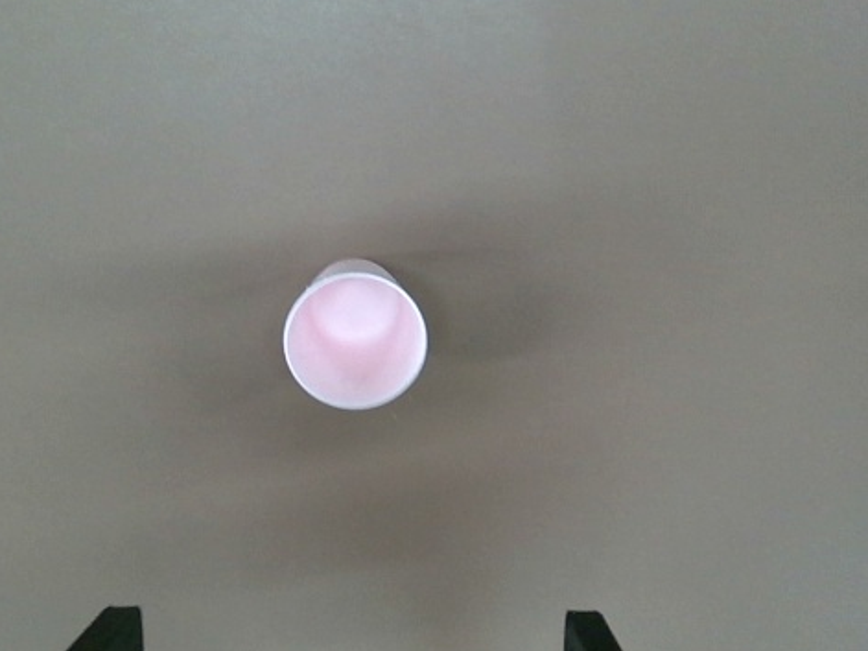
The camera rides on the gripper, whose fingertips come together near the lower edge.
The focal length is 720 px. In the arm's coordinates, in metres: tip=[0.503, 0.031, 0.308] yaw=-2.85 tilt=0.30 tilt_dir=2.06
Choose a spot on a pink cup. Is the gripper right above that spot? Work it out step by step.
Pink cup: at (352, 338)
Where the gripper would land: (354, 272)
Offset right in the image ≈ -0.003 m
Offset up in the image ≈ -0.040 m
Image right, in the arm's axes = (cos(yaw), sin(yaw)) = (cos(-2.85), sin(-2.85)) = (-0.958, -0.287)
Image up, in the arm's axes = (-sin(yaw), cos(yaw)) = (0.287, -0.958)
Move = offset right · image right + offset up · image up = -0.003 · (-0.958, -0.287) + (-0.040) · (0.287, -0.958) = (-0.009, 0.039) m
Goal = tip + move = (0.503, 0.031) + (-0.009, 0.039) = (0.494, 0.070) m
Distance to move = √((-0.009)² + 0.039²) = 0.040 m
Lined up (within 0.02 m)? 0.040 ≥ 0.02, so no
